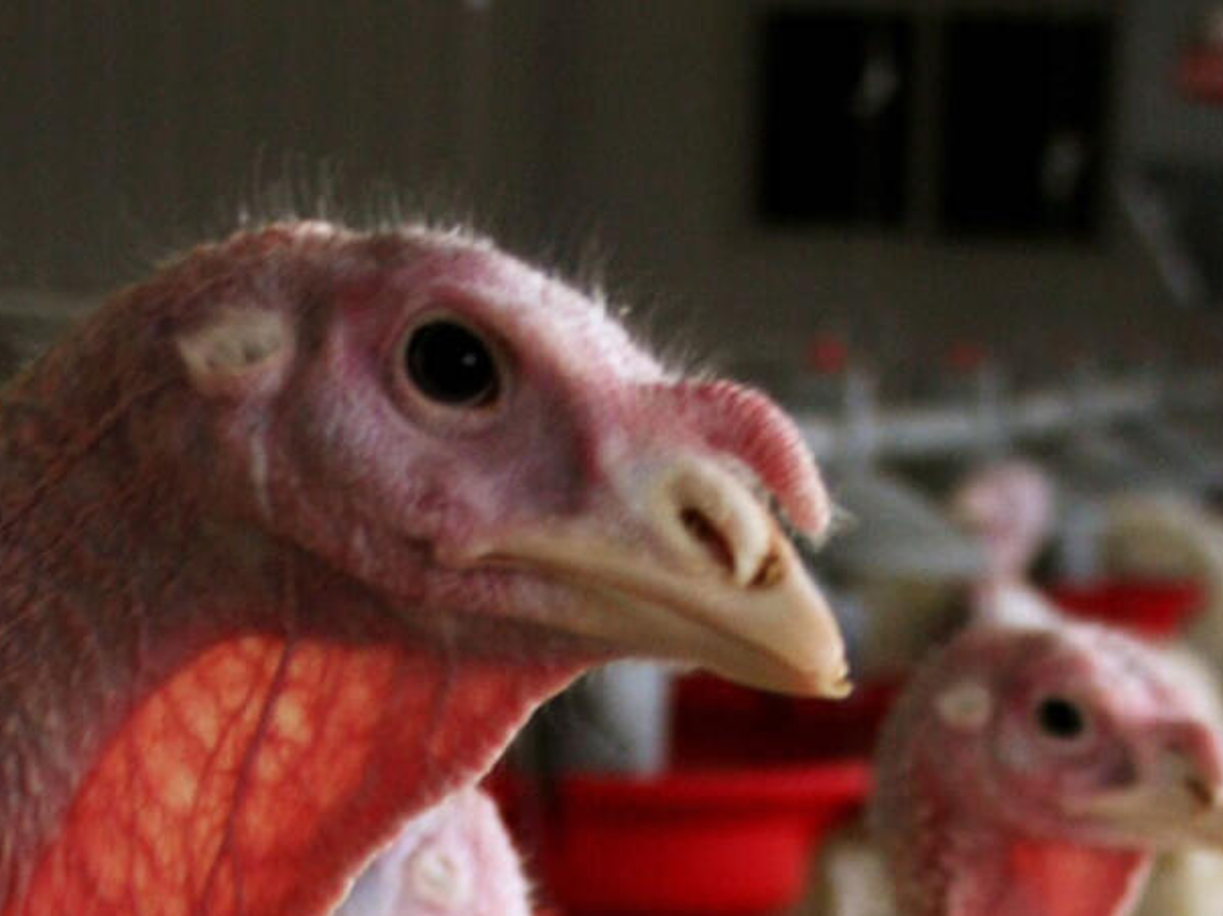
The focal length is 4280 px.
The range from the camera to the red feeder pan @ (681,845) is 7.2 feet.
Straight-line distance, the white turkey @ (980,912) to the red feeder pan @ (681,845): 1.6 feet.
